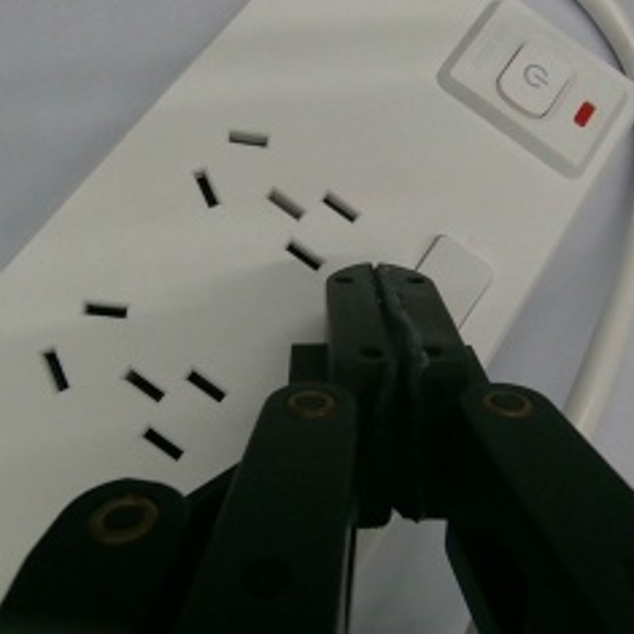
If a laser pointer held at the switch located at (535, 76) put its dot on the power strip, in which direction across the image was it shining, right or left? left
Tap the power strip on its side nearest the switch. Does it scoot right or left as the camera sees it? left
